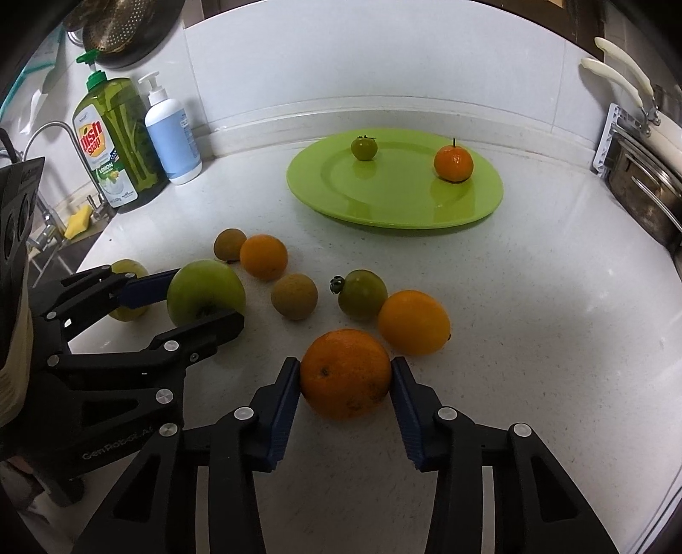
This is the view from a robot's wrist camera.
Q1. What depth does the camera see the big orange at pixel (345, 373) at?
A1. 101 mm

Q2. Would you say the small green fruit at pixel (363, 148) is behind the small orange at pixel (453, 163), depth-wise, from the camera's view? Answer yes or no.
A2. yes

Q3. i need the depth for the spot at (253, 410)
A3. 77 mm

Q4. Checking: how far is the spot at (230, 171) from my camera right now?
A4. 314 mm

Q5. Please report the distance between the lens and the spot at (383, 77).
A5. 279 mm

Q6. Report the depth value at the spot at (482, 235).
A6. 199 mm

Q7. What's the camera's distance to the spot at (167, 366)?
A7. 88 mm

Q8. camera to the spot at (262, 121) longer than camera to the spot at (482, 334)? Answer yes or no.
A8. yes

